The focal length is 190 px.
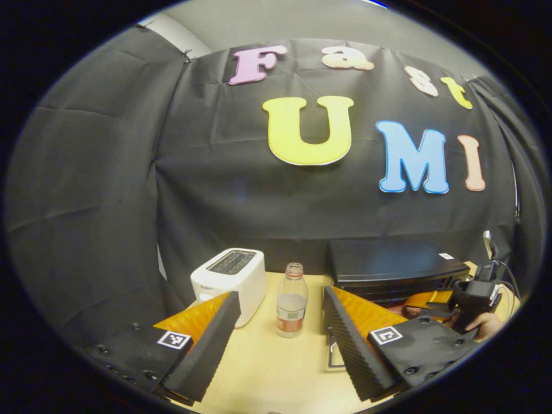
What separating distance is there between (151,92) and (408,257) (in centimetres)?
120.6

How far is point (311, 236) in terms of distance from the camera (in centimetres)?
65.1

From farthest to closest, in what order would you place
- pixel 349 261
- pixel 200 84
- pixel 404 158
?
pixel 200 84, pixel 404 158, pixel 349 261

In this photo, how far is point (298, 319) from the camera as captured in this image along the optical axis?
1.056 ft

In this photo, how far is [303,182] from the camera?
0.631m

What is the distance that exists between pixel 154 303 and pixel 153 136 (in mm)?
816

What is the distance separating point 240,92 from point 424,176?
86.6 centimetres

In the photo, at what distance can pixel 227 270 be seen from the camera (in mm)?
396

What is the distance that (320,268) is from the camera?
66.3 centimetres

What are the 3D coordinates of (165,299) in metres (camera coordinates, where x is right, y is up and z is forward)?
(-0.487, -0.459, 0.608)

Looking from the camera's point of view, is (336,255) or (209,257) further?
(209,257)

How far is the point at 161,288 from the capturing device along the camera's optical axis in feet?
1.971

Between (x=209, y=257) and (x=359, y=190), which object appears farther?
(x=209, y=257)

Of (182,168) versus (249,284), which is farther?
(182,168)

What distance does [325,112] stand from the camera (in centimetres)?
60.4

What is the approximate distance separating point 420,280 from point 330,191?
0.443m

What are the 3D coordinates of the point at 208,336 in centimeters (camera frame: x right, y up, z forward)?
(-3.7, -7.9, 7.1)

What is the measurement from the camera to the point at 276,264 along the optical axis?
2.267 feet

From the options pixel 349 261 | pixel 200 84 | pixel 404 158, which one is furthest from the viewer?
pixel 200 84

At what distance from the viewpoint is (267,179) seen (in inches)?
25.55

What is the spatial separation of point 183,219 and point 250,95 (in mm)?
663

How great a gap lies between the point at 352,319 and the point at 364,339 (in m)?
0.022

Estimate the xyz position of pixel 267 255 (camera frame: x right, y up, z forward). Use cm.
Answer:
(-3.2, -21.4, 69.0)
